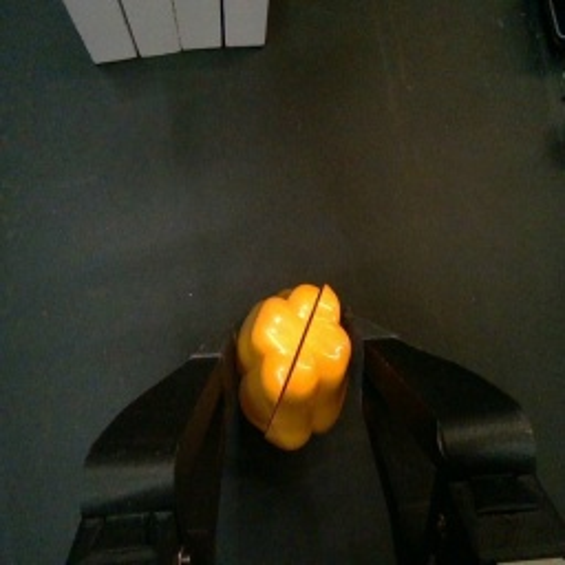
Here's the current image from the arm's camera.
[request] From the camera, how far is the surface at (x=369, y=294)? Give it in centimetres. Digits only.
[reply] 18.3
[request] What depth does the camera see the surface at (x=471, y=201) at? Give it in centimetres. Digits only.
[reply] 19.4
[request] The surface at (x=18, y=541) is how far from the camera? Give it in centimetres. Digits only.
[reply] 15.6
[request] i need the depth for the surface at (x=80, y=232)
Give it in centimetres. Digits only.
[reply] 17.0
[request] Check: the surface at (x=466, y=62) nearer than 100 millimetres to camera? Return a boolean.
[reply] false
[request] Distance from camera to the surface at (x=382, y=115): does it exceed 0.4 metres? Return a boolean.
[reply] false
